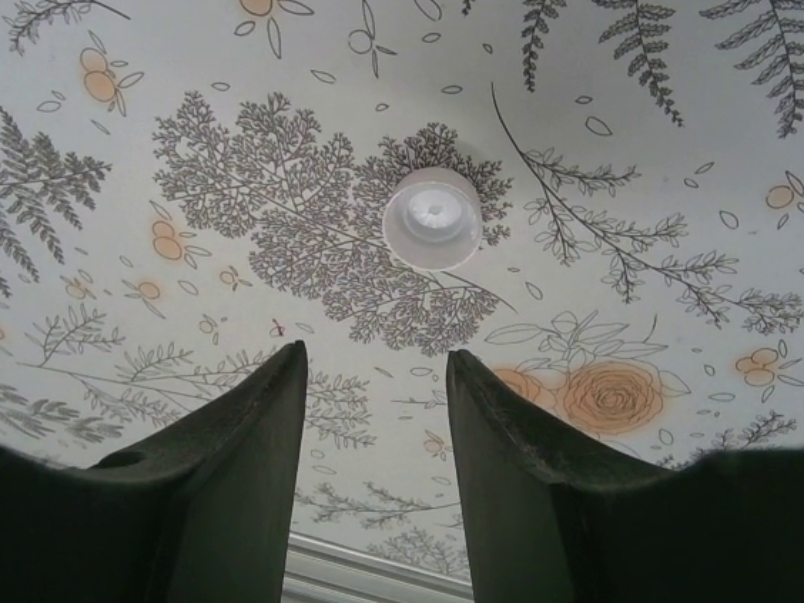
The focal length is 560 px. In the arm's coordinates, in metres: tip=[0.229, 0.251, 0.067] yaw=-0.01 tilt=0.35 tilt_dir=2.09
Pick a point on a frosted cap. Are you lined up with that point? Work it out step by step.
Frosted cap: pixel (431, 220)
Going straight down, the gripper lands at: (406, 254)
Error right in the image: about 0.009 m
Error up in the image: about 0.018 m
Image right, in the arm's axes = (cos(yaw), sin(yaw)) = (cos(-0.01), sin(-0.01)) = (1.000, -0.010)
Image up, in the arm's axes = (-sin(yaw), cos(yaw)) = (0.010, 1.000)
Move = error right * image right + error up * image up = 0.009 * (1.000, -0.010) + 0.018 * (0.010, 1.000) = (0.009, 0.018) m
New position = tip + move = (0.229, 0.251) + (0.009, 0.018) = (0.238, 0.269) m
Distance to move = sqrt(0.009^2 + 0.018^2) = 0.02012 m
Lined up (within 0.02 m)? 0.02012 >= 0.02, so no
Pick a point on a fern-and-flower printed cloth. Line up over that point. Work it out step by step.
Fern-and-flower printed cloth: pixel (174, 131)
Going straight down, the gripper lands at: (406, 254)
Error right in the image: about -0.077 m
Error up in the image: about 0.039 m
Image right, in the arm's axes = (cos(yaw), sin(yaw)) = (cos(-0.01), sin(-0.01)) = (1.000, -0.010)
Image up, in the arm's axes = (-sin(yaw), cos(yaw)) = (0.010, 1.000)
Move = error right * image right + error up * image up = -0.077 * (1.000, -0.010) + 0.039 * (0.010, 1.000) = (-0.077, 0.040) m
New position = tip + move = (0.229, 0.251) + (-0.077, 0.040) = (0.152, 0.291) m
Distance to move = sqrt((-0.077)^2 + 0.040^2) = 0.087 m
Lined up before the move (within 0.02 m)? 0.087 >= 0.02, so no
